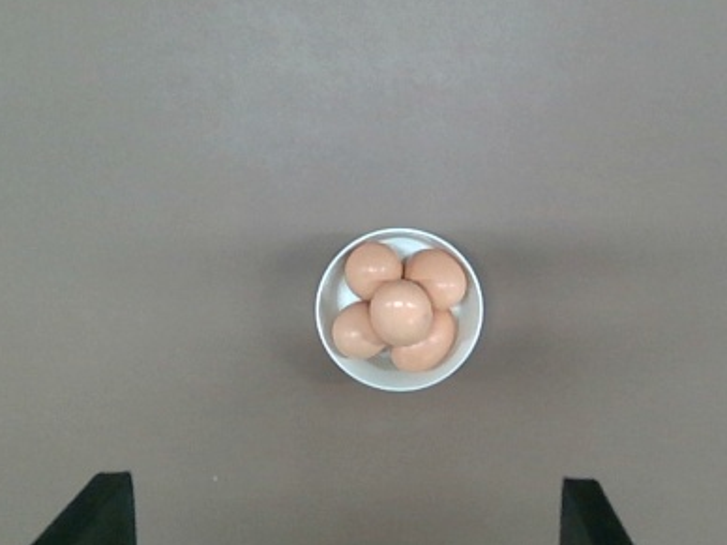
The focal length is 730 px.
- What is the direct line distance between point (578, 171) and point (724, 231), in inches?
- The distance is about 4.9 in.
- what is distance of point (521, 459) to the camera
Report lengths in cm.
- Around 58.9 cm.
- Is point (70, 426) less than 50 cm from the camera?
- No.
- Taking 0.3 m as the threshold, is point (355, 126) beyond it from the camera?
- Yes.
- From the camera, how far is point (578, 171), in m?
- Roughly 0.543 m from the viewpoint.
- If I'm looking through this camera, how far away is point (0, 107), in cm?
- Maybe 55.1 cm.
